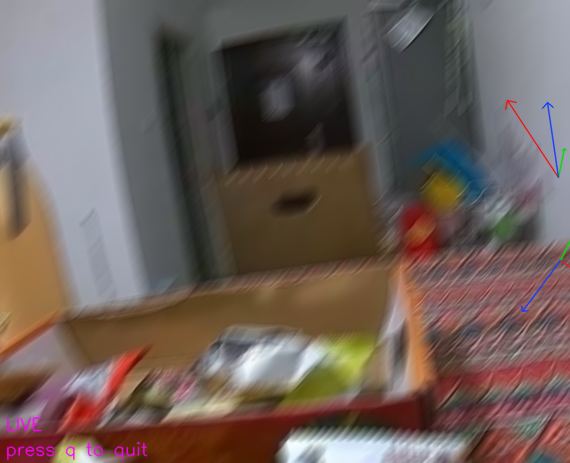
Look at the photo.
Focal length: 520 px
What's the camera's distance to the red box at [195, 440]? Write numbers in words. Eight inches.
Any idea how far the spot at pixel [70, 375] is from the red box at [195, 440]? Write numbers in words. Twelve inches.
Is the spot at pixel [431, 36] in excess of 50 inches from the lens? Yes.
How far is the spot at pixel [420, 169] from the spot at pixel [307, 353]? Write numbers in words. One hundred thirteen inches.
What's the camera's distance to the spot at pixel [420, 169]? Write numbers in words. One hundred eighteen inches.
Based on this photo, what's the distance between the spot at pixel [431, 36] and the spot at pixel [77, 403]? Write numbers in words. One hundred nineteen inches.
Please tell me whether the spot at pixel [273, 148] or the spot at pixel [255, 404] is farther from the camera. The spot at pixel [273, 148].
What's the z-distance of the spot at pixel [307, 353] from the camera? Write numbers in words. Eleven inches.
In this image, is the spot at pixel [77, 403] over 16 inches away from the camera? No.
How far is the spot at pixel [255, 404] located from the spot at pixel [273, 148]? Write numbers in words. One hundred eighty-six inches.
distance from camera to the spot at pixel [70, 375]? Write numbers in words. Seventeen inches.
